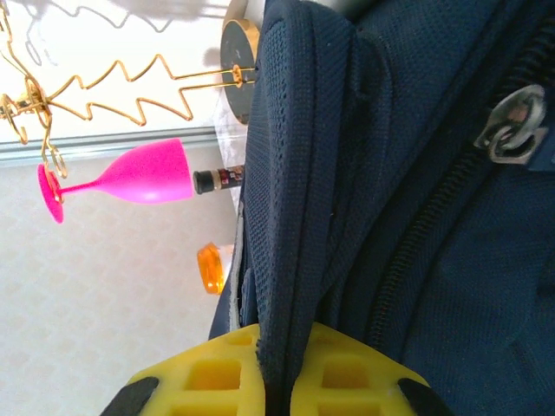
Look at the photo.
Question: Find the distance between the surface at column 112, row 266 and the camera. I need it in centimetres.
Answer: 71.5 cm

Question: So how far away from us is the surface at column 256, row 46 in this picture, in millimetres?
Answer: 460 mm

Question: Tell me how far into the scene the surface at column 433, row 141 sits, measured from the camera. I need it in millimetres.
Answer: 82 mm

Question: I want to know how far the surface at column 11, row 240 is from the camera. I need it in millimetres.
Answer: 666 mm

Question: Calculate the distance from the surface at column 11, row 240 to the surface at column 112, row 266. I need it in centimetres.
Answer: 19.2 cm

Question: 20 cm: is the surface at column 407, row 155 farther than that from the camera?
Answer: no

